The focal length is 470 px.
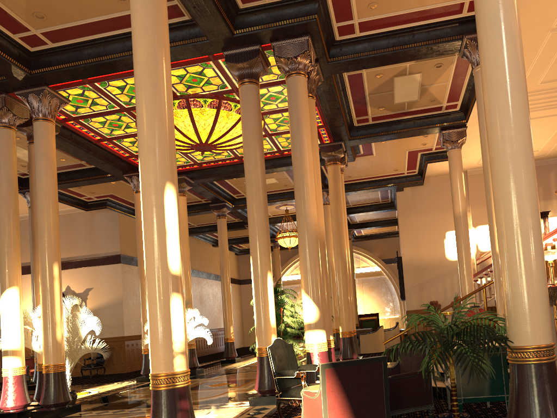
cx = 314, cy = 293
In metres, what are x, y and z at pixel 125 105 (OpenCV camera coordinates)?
(-4.10, -3.98, 10.06)

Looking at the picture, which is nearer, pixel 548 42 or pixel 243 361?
pixel 548 42

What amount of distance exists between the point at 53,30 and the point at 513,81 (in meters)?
7.23

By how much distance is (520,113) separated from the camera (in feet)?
12.8

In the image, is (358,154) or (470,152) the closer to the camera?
(358,154)

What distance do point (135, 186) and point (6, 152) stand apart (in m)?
4.77

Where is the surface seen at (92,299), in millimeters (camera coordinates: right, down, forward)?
(-8254, 213, 17510)

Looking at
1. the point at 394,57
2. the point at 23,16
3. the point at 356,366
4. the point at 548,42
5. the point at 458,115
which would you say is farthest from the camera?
the point at 458,115

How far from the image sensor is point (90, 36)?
7679 mm

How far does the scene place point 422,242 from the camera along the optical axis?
58.7 ft

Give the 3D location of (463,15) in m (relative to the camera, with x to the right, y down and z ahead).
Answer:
(2.43, -4.69, 7.98)

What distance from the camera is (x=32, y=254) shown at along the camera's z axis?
9.45 m

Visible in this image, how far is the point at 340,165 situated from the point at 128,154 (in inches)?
227

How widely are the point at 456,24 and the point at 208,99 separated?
500 centimetres

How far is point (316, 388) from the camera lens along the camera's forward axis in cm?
510

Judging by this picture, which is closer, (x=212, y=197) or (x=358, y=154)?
(x=358, y=154)

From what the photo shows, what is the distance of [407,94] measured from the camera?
1074cm

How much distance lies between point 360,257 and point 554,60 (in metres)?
19.7

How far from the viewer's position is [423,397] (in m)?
5.02

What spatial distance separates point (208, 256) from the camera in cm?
2577

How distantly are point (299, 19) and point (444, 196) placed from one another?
1170cm

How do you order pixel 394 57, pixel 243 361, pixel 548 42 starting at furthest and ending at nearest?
1. pixel 243 361
2. pixel 548 42
3. pixel 394 57

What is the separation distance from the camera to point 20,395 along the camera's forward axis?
8.49 meters
